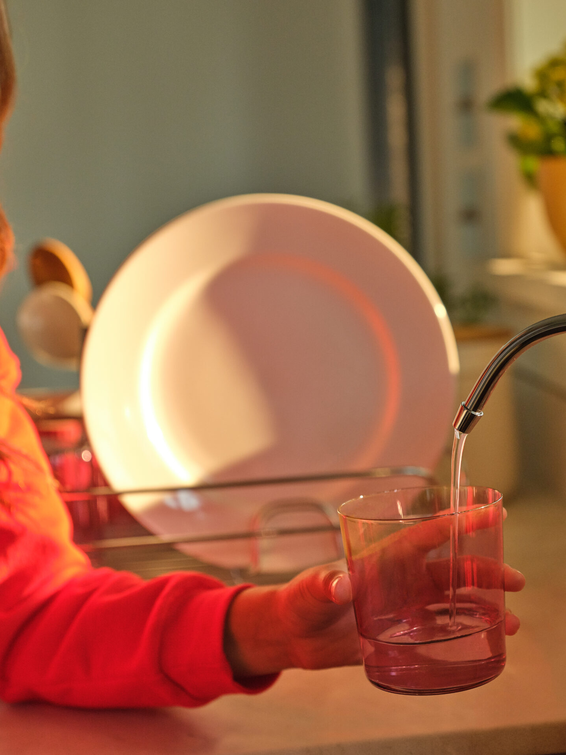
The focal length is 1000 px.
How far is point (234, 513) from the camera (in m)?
0.966
